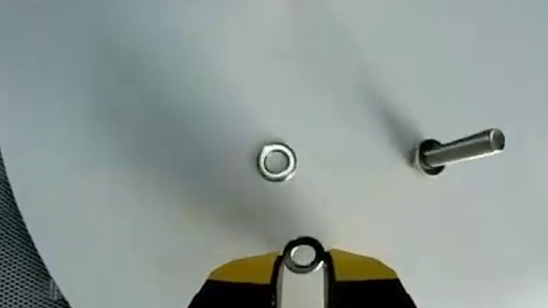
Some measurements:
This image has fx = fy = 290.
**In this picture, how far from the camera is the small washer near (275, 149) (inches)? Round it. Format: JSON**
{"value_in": 5}

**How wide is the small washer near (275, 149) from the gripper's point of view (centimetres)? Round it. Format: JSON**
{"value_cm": 2}

